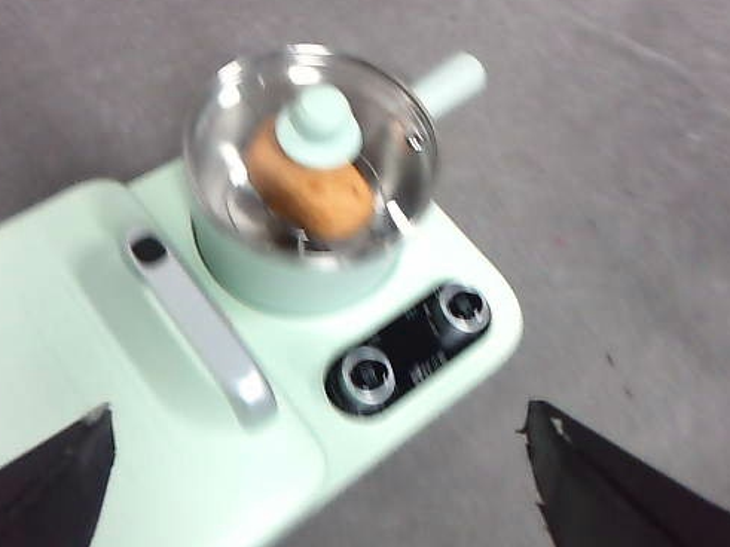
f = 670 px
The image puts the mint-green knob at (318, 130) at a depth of 14.7 in.
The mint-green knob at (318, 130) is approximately 1.7 in in width.
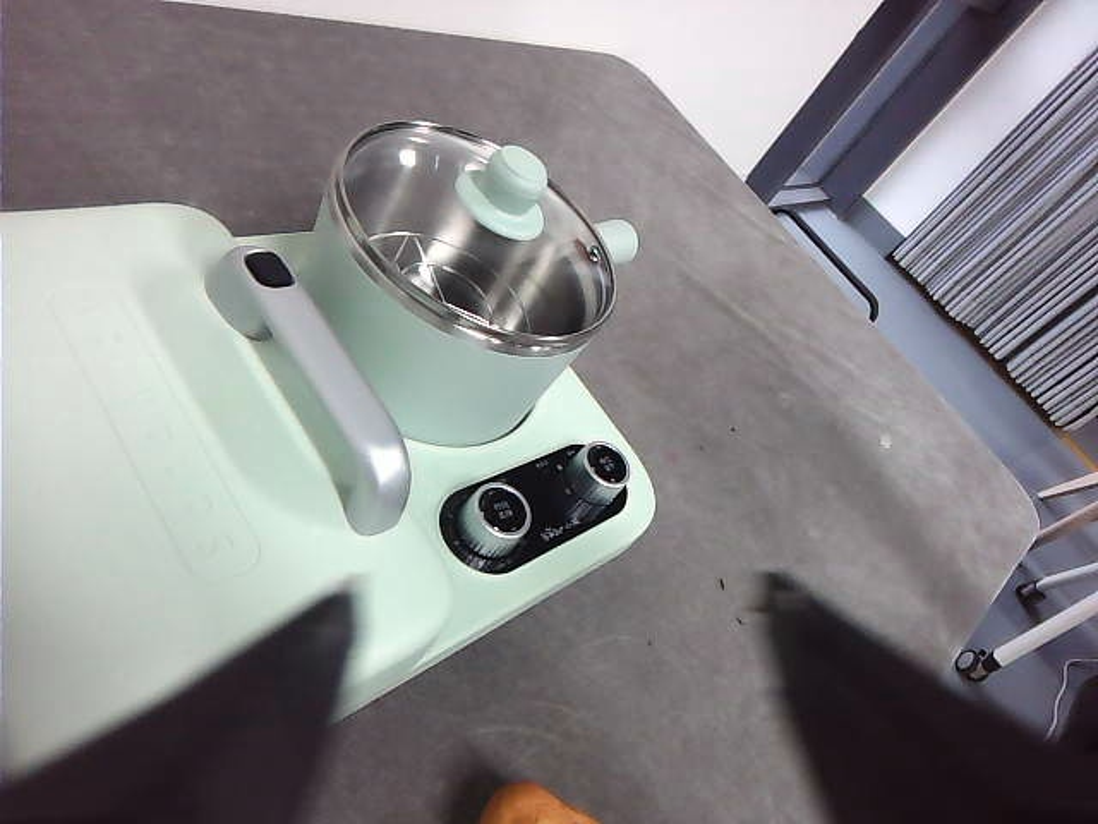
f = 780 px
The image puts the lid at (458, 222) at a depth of 15.9 in.
